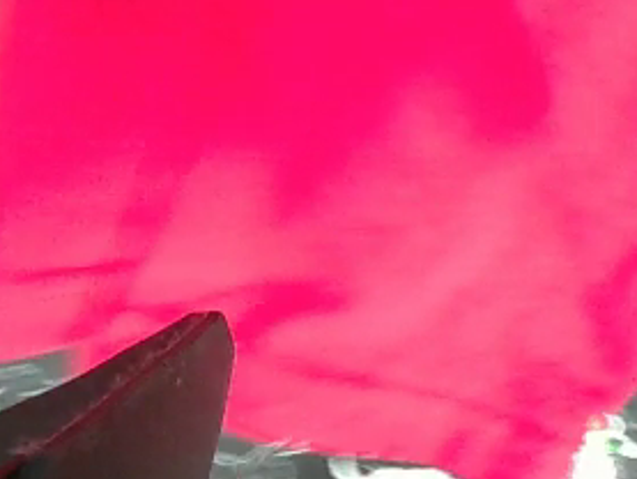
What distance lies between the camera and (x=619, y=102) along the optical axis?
0.194 metres

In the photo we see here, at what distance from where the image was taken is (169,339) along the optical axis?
0.131 meters

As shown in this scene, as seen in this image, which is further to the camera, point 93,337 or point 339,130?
point 93,337

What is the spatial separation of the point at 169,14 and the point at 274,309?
8.1 cm

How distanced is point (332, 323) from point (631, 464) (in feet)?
0.367

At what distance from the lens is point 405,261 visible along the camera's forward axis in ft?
0.735

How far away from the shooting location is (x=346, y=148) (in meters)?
0.204

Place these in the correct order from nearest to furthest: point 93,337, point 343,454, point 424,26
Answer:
1. point 424,26
2. point 93,337
3. point 343,454

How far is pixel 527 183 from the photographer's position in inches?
8.20

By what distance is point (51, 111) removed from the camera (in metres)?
0.201

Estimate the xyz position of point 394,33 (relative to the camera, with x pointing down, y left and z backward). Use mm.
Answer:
(-43, -16, -187)

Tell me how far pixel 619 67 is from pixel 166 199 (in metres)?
0.107

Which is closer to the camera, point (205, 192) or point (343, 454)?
point (205, 192)

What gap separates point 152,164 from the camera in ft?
0.684

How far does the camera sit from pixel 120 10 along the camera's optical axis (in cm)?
18.7

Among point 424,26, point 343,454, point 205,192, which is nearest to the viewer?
point 424,26

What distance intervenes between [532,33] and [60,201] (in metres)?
0.113

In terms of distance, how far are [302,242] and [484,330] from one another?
0.184ft

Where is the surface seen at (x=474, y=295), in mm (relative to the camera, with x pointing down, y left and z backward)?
(15, -41, -230)

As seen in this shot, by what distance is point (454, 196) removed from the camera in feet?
0.694

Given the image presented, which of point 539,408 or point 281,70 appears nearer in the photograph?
point 281,70

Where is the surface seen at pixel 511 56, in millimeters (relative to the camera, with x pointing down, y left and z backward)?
(-39, -41, -188)
